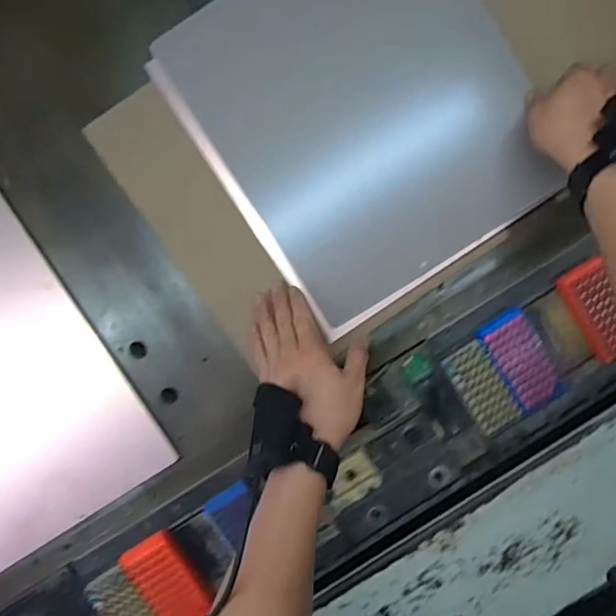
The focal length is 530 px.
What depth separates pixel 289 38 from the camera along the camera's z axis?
1.973ft

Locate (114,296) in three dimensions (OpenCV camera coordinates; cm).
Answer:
(-21.4, -1.2, 61.3)

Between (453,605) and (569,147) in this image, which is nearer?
(569,147)

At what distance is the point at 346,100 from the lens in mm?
642

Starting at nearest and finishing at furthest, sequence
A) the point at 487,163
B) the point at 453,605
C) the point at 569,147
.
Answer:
the point at 569,147 < the point at 453,605 < the point at 487,163

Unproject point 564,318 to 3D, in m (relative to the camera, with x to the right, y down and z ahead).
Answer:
(0.310, 0.013, 0.623)

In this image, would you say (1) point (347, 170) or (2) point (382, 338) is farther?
(1) point (347, 170)

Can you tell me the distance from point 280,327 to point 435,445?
0.772ft

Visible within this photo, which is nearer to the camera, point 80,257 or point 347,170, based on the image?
point 80,257

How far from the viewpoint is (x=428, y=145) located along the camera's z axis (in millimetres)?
659

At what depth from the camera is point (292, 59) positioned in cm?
61.1

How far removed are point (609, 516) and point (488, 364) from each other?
0.21m

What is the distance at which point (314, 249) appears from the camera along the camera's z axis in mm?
685

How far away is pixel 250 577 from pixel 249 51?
521mm

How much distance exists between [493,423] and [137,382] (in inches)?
16.00

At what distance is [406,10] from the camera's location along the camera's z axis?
23.56 inches

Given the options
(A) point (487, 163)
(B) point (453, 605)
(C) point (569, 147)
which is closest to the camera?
(C) point (569, 147)

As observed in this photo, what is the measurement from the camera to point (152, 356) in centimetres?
61.3

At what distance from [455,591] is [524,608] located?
8.1 cm

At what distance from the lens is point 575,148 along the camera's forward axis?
455mm

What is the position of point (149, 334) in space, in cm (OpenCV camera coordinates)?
(-17.6, 3.0, 61.4)

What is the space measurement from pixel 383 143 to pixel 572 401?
386mm

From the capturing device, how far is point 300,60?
0.61m
